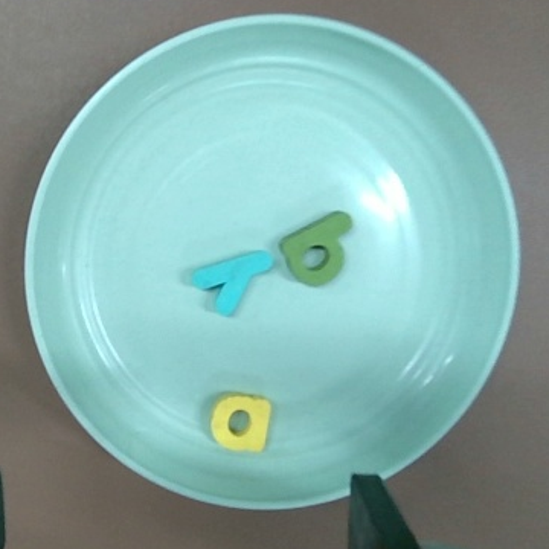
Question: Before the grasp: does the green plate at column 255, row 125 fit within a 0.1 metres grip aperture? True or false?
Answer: False

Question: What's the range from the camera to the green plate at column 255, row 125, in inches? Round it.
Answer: I'd estimate 10 inches.

